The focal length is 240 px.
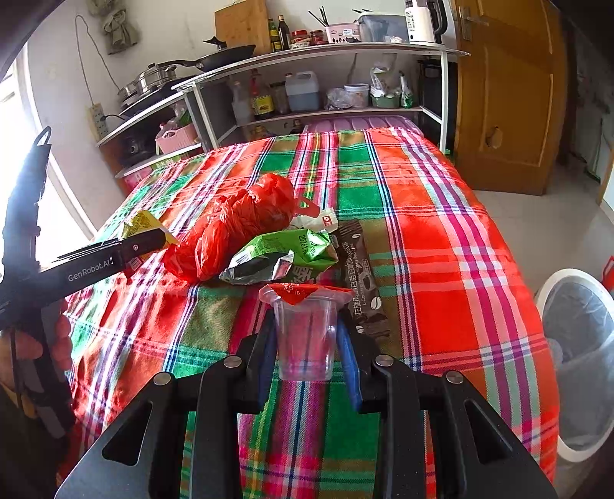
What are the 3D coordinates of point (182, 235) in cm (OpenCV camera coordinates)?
(-13.5, -2.6, 23.3)

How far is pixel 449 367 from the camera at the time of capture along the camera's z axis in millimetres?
104

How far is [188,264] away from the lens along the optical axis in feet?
0.52

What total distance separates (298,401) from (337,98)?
118.5 cm

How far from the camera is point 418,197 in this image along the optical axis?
0.680ft

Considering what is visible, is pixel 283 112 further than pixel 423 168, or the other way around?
pixel 283 112

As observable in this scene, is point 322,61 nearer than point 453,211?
No

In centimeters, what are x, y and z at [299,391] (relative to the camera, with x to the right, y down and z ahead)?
(-0.3, 7.3, 11.5)

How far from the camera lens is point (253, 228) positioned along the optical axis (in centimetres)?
16.2

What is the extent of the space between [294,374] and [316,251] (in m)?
0.06

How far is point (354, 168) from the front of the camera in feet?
0.88

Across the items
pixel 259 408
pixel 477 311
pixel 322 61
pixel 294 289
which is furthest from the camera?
pixel 322 61

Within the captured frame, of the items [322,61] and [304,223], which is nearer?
[304,223]

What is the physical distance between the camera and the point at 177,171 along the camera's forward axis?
0.39m

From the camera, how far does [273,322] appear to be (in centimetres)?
10.2

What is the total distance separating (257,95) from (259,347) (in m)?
1.22

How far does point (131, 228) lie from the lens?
169 millimetres

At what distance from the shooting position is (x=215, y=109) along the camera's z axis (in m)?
0.87

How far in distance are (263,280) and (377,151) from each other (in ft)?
0.85

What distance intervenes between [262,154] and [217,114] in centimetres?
83.0

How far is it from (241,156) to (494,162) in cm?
122.2

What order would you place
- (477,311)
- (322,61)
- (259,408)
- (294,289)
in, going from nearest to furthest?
(259,408) → (294,289) → (477,311) → (322,61)

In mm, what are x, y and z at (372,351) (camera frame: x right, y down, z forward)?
(26, 36, 84)
